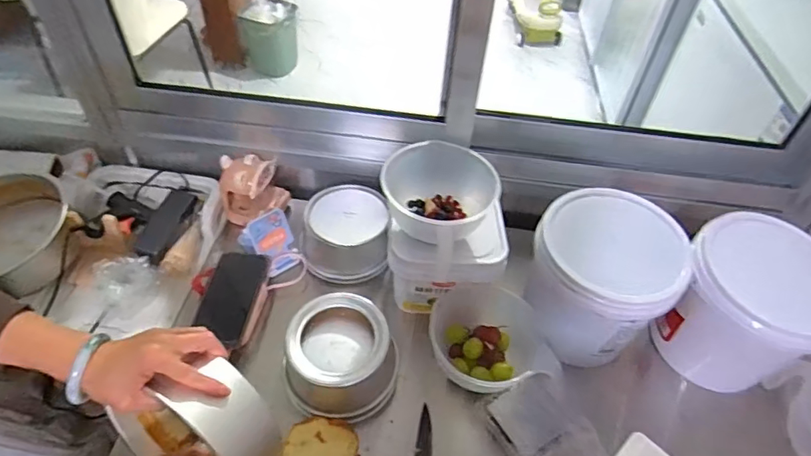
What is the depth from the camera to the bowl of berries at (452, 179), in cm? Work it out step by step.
Opposite edges: (380, 187), (501, 187)
Actual size across the line of sight ≈ 17.0 cm
Apparent size = 501 - 380 = 121 px
Focal length ≈ 520 px
Depth = focal length * actual size / apparent size = 520 * 17.0 / 121 = 73.1 cm
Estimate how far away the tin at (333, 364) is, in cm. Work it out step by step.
Opposite edges: (342, 292), (342, 419)
Actual size across the line of sight ≈ 17.2 cm
Apparent size = 419 - 292 = 127 px
Depth = focal length * actual size / apparent size = 520 * 17.2 / 127 = 70.4 cm
